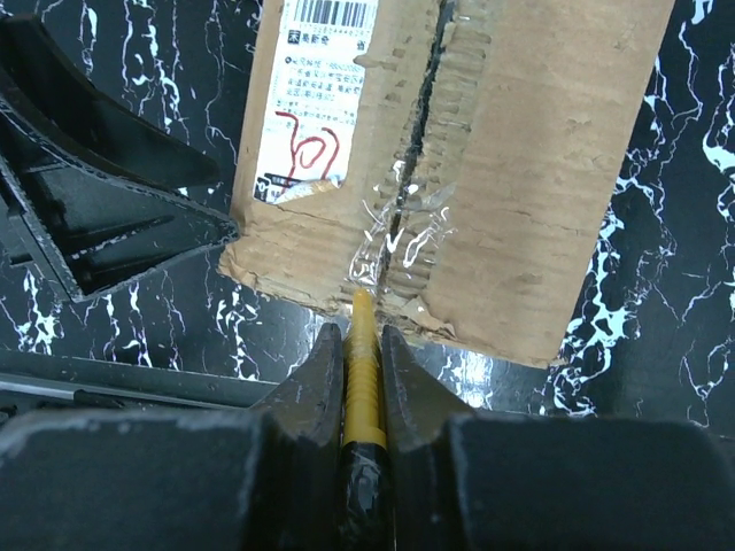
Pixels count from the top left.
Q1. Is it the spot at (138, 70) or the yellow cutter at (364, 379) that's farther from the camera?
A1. My answer is the spot at (138, 70).

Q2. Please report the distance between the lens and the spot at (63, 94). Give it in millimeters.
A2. That's 235 millimeters.

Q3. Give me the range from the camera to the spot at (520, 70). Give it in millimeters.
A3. Looks like 199 millimeters.

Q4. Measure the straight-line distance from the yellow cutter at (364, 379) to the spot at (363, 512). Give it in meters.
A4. I'd say 0.036 meters.

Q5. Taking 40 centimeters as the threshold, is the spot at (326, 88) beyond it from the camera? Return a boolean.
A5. false

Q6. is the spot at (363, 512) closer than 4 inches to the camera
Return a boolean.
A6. true

